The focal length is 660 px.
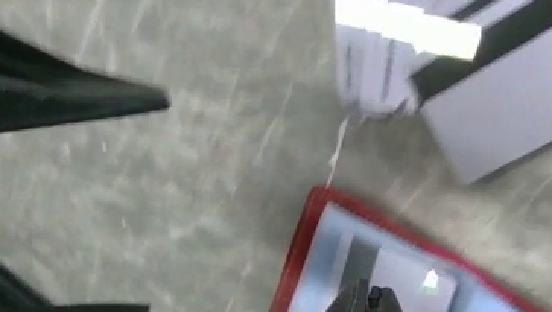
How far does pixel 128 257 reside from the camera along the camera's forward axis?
397 mm

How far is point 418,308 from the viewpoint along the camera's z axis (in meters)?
0.265

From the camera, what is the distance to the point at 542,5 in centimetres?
22.6

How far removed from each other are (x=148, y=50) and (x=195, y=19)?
3.8 centimetres

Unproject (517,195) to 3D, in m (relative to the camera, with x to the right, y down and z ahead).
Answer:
(0.094, 0.015, 0.244)

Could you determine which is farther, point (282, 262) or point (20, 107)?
point (282, 262)

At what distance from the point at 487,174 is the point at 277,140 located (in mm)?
106

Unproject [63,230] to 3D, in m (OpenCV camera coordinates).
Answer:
(-0.129, 0.047, 0.433)

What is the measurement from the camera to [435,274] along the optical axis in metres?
0.260

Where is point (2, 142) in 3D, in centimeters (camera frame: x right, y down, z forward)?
(-17.3, -0.7, 46.4)

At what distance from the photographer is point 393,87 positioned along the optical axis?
0.261 m

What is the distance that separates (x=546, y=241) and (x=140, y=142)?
228 millimetres

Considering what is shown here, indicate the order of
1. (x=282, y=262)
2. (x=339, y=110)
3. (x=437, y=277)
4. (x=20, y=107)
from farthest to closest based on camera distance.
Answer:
(x=282, y=262) > (x=339, y=110) > (x=437, y=277) > (x=20, y=107)

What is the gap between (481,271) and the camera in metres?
0.257

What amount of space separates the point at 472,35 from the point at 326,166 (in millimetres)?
93

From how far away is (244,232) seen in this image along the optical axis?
1.107 ft

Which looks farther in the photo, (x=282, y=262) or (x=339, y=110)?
(x=282, y=262)

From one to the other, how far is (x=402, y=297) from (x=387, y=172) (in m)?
0.054

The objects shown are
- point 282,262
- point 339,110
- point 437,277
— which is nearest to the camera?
point 437,277

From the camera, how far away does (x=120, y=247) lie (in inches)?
15.72

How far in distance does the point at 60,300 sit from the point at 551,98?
1.112ft

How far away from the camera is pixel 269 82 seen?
318mm
